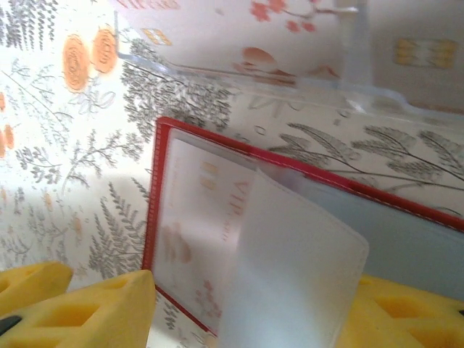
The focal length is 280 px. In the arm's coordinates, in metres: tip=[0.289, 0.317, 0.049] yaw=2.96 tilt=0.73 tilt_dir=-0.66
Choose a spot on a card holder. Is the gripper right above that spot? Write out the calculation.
Card holder: pixel (156, 188)
Where the gripper would land: (258, 267)
Error right in the picture ≈ -0.083 m
Error up in the picture ≈ 0.018 m
Picture right, in the arm's axes = (cos(yaw), sin(yaw)) = (cos(2.96), sin(2.96)) = (-0.984, 0.181)
Picture up, in the arm's axes = (-sin(yaw), cos(yaw)) = (-0.181, -0.984)
Move = error right × picture right + error up × picture up = -0.083 × (-0.984, 0.181) + 0.018 × (-0.181, -0.984) = (0.078, -0.033) m
New position = tip + move = (0.289, 0.317) + (0.078, -0.033) = (0.367, 0.284) m
Distance to move = √(0.078² + (-0.033)²) = 0.085 m
Lined up (within 0.02 m)? 0.085 ≥ 0.02, so no
